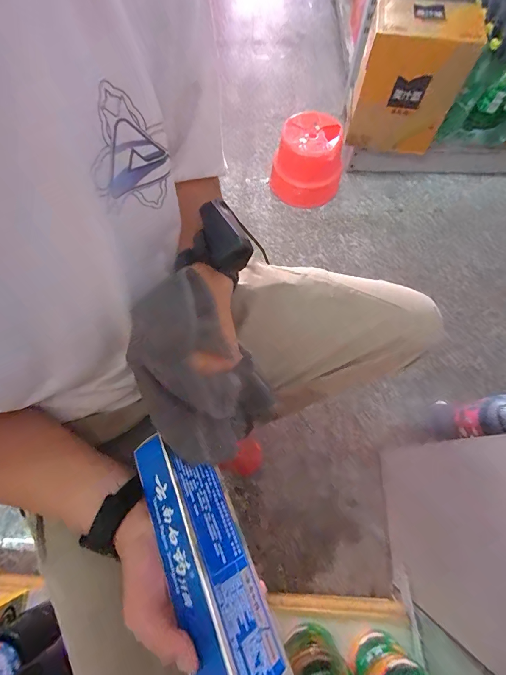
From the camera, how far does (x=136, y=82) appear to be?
0.202 metres

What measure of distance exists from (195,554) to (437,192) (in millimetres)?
1522

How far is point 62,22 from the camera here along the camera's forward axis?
0.164 meters

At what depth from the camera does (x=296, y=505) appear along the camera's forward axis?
0.854 meters

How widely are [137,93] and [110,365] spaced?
0.791 feet

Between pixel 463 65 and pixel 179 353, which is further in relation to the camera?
pixel 463 65

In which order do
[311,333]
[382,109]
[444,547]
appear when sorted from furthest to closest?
[382,109]
[444,547]
[311,333]

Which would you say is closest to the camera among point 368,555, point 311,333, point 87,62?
point 87,62

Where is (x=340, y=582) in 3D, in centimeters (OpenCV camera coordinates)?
(21.6, 60.1, 77.1)

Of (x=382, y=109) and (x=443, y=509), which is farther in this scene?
(x=382, y=109)

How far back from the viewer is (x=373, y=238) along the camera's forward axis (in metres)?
1.186

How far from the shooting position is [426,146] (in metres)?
1.086

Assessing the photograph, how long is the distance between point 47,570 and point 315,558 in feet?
2.198

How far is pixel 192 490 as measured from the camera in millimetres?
272

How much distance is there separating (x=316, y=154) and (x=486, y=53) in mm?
509

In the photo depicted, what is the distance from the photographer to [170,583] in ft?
0.816

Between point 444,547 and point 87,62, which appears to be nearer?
point 87,62

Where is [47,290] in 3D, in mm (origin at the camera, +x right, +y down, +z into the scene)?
(-164, -37, 250)

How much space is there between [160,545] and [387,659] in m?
0.604

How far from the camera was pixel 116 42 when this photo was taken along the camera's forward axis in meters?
0.181

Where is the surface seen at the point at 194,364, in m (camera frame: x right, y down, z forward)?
(-0.051, 0.024, 0.275)

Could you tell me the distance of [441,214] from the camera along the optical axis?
4.116 feet

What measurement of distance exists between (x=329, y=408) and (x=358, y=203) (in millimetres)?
823
